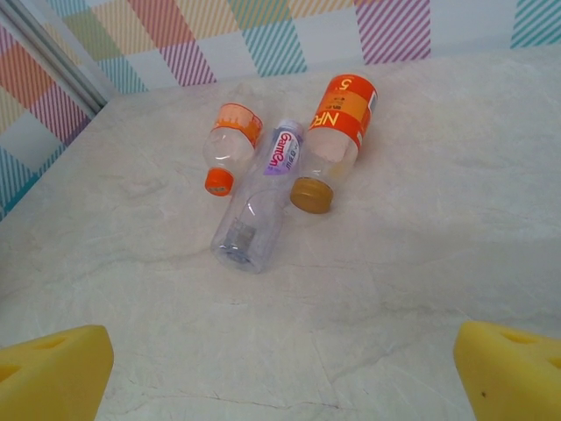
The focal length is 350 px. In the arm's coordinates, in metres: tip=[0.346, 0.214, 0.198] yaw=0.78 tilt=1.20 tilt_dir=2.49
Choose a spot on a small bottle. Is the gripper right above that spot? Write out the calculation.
Small bottle: pixel (342, 118)
Where the gripper would land: below the picture
Gap right in the picture ≈ 0.025 m
Gap up in the picture ≈ 0.262 m
Picture right, in the arm's axes = (cos(yaw), sin(yaw)) = (cos(0.78), sin(0.78)) = (0.711, 0.703)
Picture up, in the arm's axes = (-sin(yaw), cos(yaw)) = (-0.703, 0.711)
Move = gap right × picture right + gap up × picture up = 0.025 × (0.711, 0.703) + 0.262 × (-0.703, 0.711) = (-0.166, 0.204) m
Goal = tip + move = (0.346, 0.214) + (-0.166, 0.204) = (0.180, 0.418) m
Distance to move = √((-0.166)² + 0.204²) = 0.263 m
Lined up (within 0.02 m)? 0.263 ≥ 0.02, so no
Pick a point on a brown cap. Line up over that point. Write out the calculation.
Brown cap: pixel (310, 195)
Where the gripper would land: below the picture
Gap right in the picture ≈ -0.019 m
Gap up in the picture ≈ 0.192 m
Picture right, in the arm's axes = (cos(yaw), sin(yaw)) = (cos(0.78), sin(0.78)) = (0.711, 0.703)
Picture up, in the arm's axes = (-sin(yaw), cos(yaw)) = (-0.703, 0.711)
Move = gap right × picture right + gap up × picture up = -0.019 × (0.711, 0.703) + 0.192 × (-0.703, 0.711) = (-0.148, 0.123) m
Goal = tip + move = (0.346, 0.214) + (-0.148, 0.123) = (0.198, 0.337) m
Distance to move = √((-0.148)² + 0.123²) = 0.192 m
Lined up to begin with (within 0.02 m)? 0.192 ≥ 0.02, so no
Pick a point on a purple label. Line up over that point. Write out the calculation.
Purple label: pixel (283, 157)
Where the gripper would land: below the picture
Gap right in the picture ≈ -0.041 m
Gap up in the picture ≈ 0.240 m
Picture right, in the arm's axes = (cos(yaw), sin(yaw)) = (cos(0.78), sin(0.78)) = (0.711, 0.703)
Picture up, in the arm's axes = (-sin(yaw), cos(yaw)) = (-0.703, 0.711)
Move = gap right × picture right + gap up × picture up = -0.041 × (0.711, 0.703) + 0.240 × (-0.703, 0.711) = (-0.198, 0.142) m
Goal = tip + move = (0.346, 0.214) + (-0.198, 0.142) = (0.148, 0.356) m
Distance to move = √((-0.198)² + 0.142²) = 0.244 m
Lined up to begin with (within 0.02 m)? 0.244 ≥ 0.02, so no
